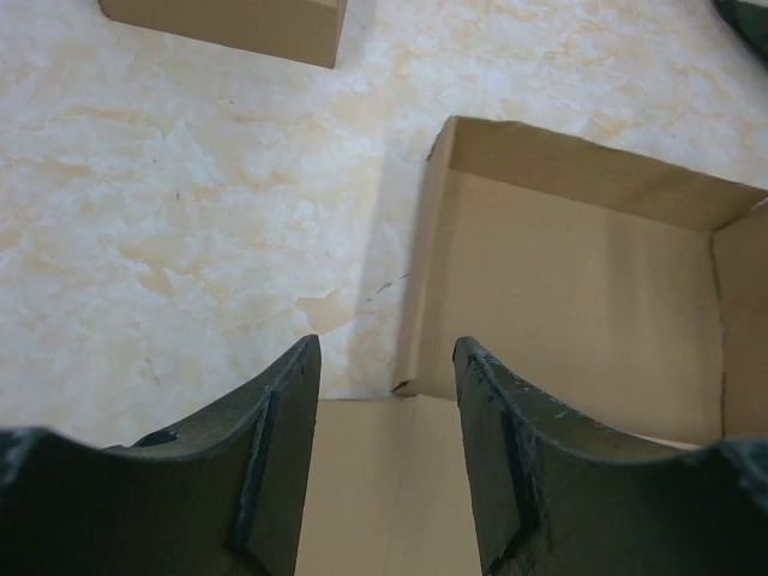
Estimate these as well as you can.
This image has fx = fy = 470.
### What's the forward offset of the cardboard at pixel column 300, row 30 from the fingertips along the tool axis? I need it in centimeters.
30.6 cm

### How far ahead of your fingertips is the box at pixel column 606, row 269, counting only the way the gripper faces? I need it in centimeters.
17.4 cm

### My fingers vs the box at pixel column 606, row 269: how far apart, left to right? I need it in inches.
Right 6.7 in

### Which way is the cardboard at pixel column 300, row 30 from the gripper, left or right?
Left

